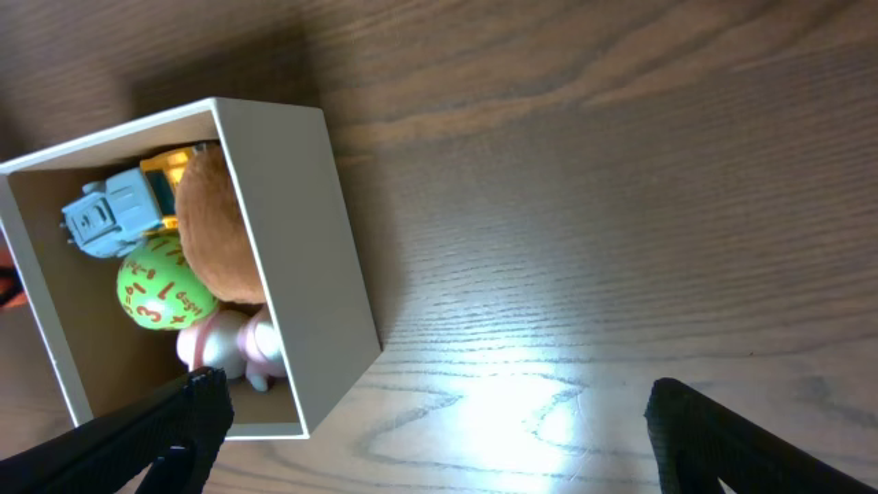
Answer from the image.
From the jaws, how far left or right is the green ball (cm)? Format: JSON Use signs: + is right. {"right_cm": -18.1}
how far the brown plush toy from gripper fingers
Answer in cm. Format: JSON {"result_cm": 20.5}
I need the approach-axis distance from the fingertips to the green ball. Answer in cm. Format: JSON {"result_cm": 18.1}
